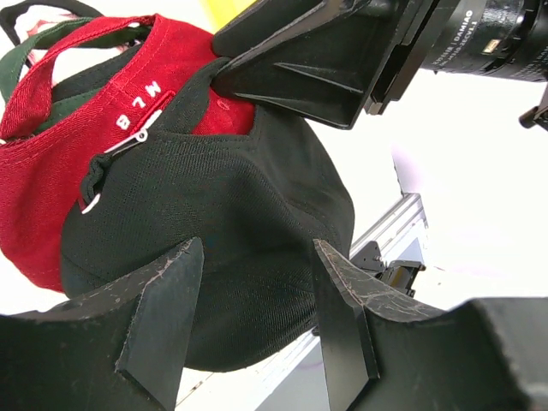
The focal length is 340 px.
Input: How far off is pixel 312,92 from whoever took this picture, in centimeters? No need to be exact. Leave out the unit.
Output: 18
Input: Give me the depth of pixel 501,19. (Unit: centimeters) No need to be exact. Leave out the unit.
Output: 16
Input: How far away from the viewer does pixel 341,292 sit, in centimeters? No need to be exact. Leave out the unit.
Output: 9
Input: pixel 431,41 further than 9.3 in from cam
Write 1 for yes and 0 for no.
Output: 0
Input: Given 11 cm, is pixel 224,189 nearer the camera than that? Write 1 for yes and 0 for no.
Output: 0
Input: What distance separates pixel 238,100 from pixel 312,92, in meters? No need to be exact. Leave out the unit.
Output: 0.04
